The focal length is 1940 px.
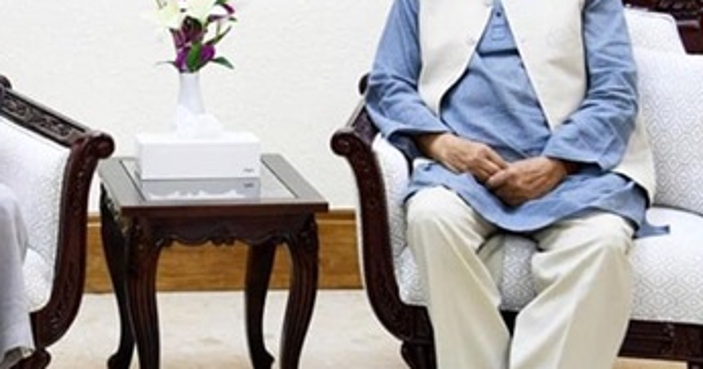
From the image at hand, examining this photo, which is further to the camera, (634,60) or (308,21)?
(308,21)

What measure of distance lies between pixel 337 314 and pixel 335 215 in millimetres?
367

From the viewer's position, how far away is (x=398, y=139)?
12.9ft

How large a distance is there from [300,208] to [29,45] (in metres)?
1.42

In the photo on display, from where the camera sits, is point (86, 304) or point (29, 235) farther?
point (86, 304)

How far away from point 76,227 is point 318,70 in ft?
5.04

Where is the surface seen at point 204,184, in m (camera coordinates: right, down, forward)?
(-0.29, 0.00, 3.89)

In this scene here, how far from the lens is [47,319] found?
12.1 ft

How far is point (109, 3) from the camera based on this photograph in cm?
498

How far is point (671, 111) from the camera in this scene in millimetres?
4043

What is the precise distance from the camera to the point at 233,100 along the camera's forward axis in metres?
5.09

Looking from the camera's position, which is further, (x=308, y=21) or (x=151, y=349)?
(x=308, y=21)

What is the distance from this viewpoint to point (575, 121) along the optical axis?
3.87 metres

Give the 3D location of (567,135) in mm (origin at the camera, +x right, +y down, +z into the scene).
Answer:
(423, -96, 3852)

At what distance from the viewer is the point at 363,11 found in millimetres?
5104

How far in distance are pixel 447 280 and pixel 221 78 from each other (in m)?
1.56

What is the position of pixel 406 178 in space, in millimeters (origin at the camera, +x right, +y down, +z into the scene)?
(108, -12, 3864)

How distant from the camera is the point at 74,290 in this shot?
370 cm

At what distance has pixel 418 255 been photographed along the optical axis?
3729mm

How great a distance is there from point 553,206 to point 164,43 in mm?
1605

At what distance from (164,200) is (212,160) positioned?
6.3 inches
